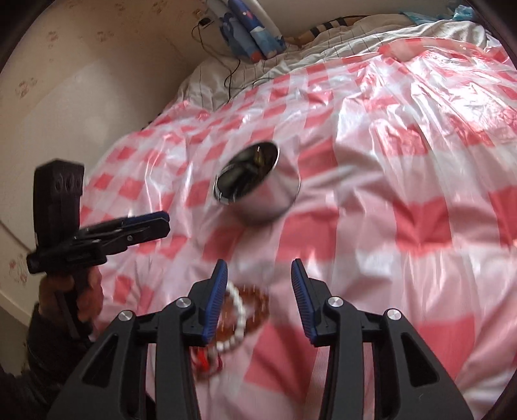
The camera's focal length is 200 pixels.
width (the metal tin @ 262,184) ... 8.5 cm.
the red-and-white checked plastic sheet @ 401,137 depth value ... 16.6 cm.
